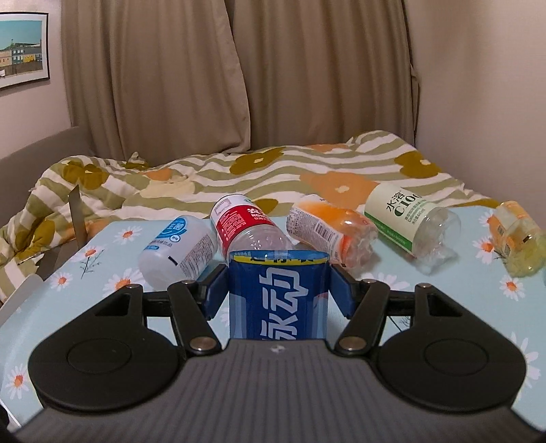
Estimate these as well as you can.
> Is the surface at (135, 137) nearer to the camera than the surface at (363, 365), or the other way round?
[a] the surface at (363, 365)
[b] the surface at (135, 137)
[a] the surface at (363, 365)
> Report the depth value at the surface at (176, 417).
[a] 0.1 in
[b] 0.6 in
[c] 1.3 in
[d] 0.3 in
[c] 1.3 in
> Estimate how far from the lens the surface at (285, 12) is.
[a] 125.6 in
[b] 40.5 in
[c] 221.1 in
[d] 71.3 in
[b] 40.5 in
> Estimate how far the surface at (176, 417) lies from the surface at (285, 12) in the physical scene.
[a] 18.5 in
[b] 27.0 in
[c] 39.5 in
[d] 57.8 in
[d] 57.8 in
> How long would a straight line from the surface at (226, 159) to the surface at (363, 365) be?
[a] 49.3 in
[b] 260.0 in
[c] 85.8 in
[d] 149.3 in
[a] 49.3 in
